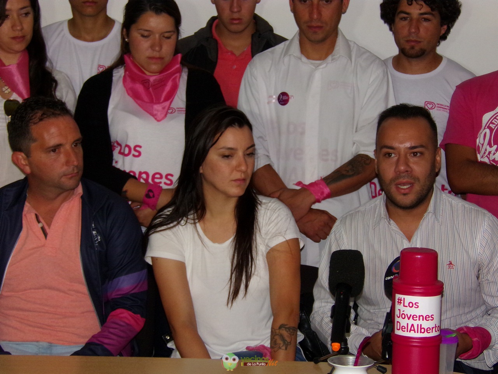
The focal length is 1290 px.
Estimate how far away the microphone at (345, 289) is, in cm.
279.0
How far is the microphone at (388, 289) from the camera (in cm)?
282.0
